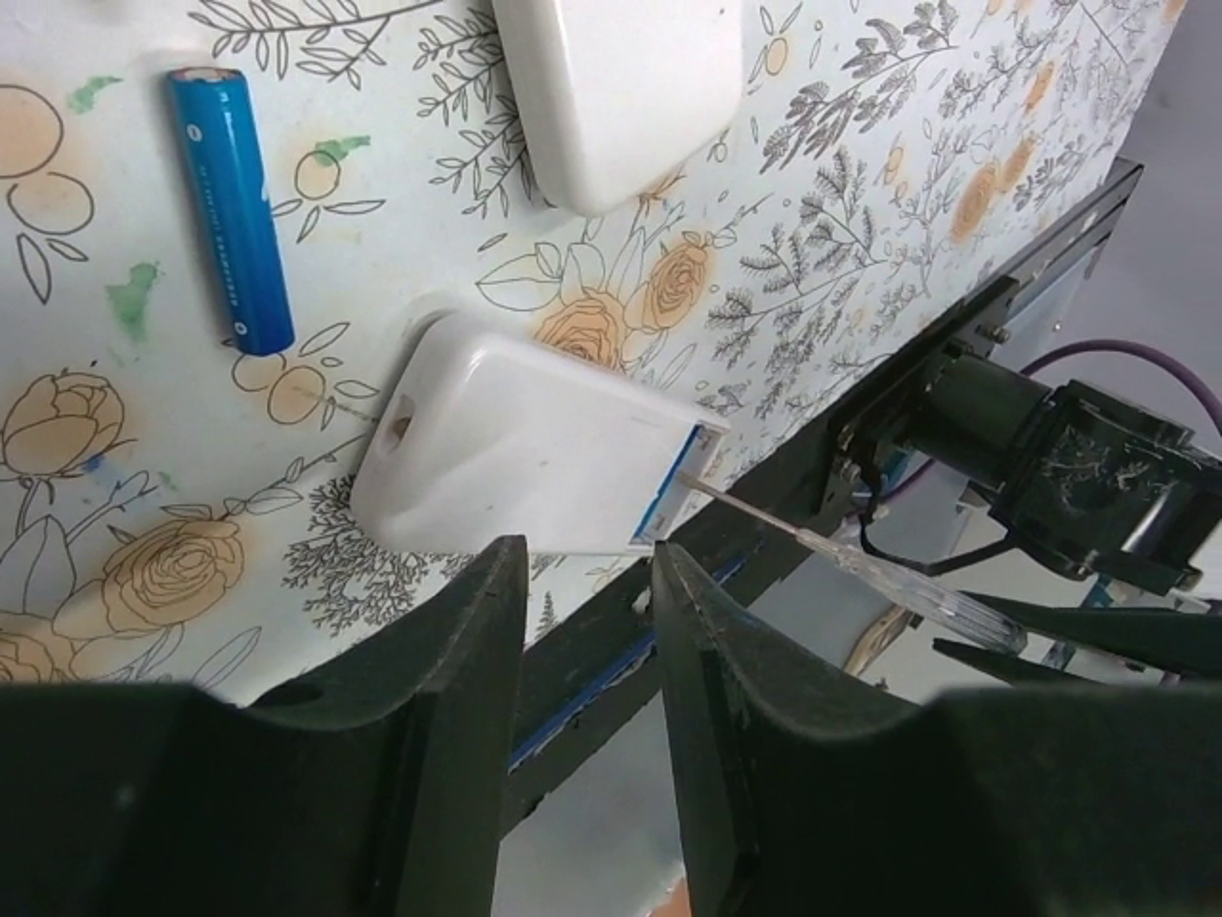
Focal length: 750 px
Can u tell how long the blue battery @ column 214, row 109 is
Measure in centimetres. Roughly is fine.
Approx. 4 cm
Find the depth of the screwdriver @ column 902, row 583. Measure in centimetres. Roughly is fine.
Approx. 25 cm
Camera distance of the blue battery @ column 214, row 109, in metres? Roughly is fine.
Approx. 0.10 m
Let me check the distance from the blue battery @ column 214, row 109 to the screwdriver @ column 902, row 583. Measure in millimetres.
Approx. 229 mm
